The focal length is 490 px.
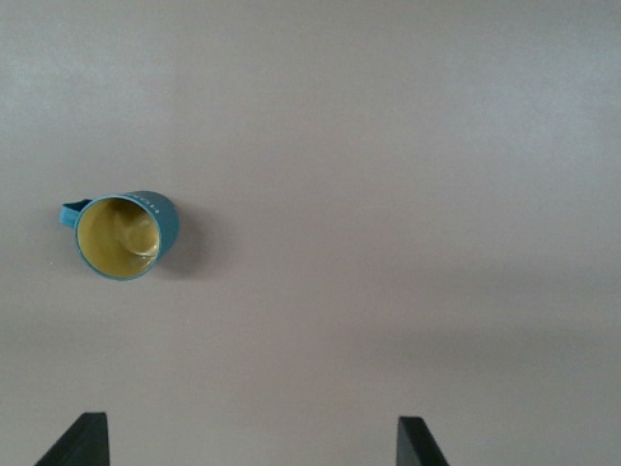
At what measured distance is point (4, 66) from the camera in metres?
0.513

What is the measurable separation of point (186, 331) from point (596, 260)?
0.485 meters

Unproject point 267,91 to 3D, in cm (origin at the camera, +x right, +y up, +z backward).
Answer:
(-4.6, 15.2, -53.2)

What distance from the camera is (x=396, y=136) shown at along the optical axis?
547 millimetres

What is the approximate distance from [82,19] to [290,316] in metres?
0.393

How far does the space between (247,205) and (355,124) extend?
0.487 feet

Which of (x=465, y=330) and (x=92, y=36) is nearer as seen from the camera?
(x=92, y=36)

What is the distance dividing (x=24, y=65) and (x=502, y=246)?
56.2 cm

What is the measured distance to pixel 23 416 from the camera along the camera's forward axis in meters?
0.577

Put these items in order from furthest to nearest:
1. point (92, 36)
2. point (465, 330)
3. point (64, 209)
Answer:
point (465, 330) > point (92, 36) > point (64, 209)

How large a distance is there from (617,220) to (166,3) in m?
0.554

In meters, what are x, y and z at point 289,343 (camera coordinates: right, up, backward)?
(-0.025, -0.130, -0.579)

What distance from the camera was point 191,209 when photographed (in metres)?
0.548

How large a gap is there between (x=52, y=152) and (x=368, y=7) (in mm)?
374

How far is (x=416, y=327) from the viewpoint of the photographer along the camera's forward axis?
1.916 ft

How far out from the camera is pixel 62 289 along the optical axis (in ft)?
1.821

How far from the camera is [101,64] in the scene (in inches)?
20.40

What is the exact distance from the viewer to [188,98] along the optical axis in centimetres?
52.8

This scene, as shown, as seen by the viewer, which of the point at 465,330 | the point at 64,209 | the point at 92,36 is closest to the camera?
the point at 64,209

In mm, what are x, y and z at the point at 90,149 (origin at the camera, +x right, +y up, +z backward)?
(-241, 91, -532)

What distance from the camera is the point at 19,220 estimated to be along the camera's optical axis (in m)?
0.540

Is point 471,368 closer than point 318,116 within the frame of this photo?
No
